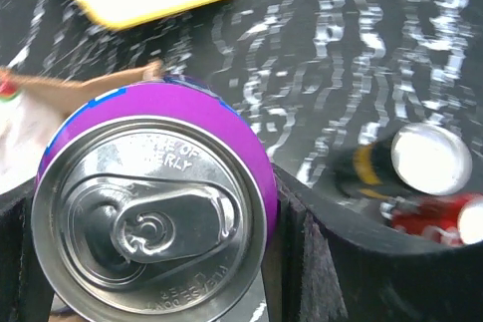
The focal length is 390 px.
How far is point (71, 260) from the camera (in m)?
0.094
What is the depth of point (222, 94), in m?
0.466
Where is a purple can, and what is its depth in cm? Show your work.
Position in the image: (155, 204)
Endpoints: (39, 258), (268, 160)
Size in pixels = √((268 - 39)² + (258 - 160)²) = 249 px
Physical size ≈ 6.4 cm
Depth = focal length · physical size / size in pixels = 390 · 6.4 / 249 = 10.0 cm
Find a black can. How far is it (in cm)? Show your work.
Position in the image: (420, 160)
Endpoints: (400, 128), (404, 196)
Size in pixels = √((404 - 400)² + (196 - 128)²) = 68 px
Physical size ≈ 5.6 cm
Depth = focal length · physical size / size in pixels = 390 · 5.6 / 68 = 32.1 cm
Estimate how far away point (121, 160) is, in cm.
9.3
